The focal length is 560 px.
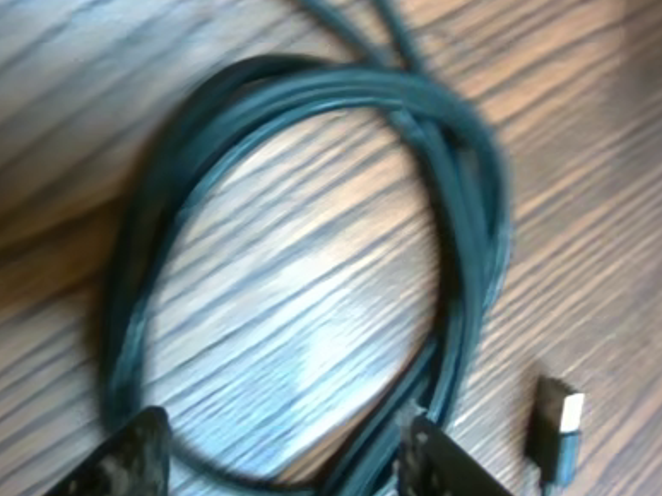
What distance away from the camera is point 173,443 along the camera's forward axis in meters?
0.131

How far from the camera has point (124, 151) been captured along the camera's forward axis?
111 millimetres

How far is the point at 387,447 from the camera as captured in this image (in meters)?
0.155

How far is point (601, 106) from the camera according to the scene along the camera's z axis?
0.539ft

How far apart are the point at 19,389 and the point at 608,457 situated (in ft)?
0.637

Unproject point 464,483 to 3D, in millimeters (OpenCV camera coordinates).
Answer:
(16, 29, 70)

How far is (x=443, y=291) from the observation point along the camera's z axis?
155 mm

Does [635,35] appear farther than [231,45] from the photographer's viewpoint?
Yes

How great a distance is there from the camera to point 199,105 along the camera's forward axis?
4.52 inches

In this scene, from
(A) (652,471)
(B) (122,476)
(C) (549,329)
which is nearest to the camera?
(B) (122,476)

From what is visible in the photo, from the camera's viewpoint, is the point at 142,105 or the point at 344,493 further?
the point at 344,493

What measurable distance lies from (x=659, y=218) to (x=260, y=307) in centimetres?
13.7

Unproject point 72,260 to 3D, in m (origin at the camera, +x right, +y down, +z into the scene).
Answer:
(-0.053, 0.003, 0.111)

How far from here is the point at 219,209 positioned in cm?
12.2

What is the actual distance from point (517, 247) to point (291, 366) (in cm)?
7.4

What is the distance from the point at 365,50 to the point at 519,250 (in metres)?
0.074

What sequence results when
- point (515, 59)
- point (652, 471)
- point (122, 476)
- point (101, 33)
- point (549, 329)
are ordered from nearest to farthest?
point (122, 476)
point (101, 33)
point (515, 59)
point (549, 329)
point (652, 471)

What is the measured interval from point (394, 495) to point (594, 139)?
0.119 metres

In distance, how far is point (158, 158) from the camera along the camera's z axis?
113 millimetres

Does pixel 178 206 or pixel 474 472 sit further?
pixel 178 206

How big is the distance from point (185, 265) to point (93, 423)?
0.134 feet

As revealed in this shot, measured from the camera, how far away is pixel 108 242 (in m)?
0.113

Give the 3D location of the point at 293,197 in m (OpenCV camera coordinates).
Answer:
(-0.009, -0.012, 0.129)
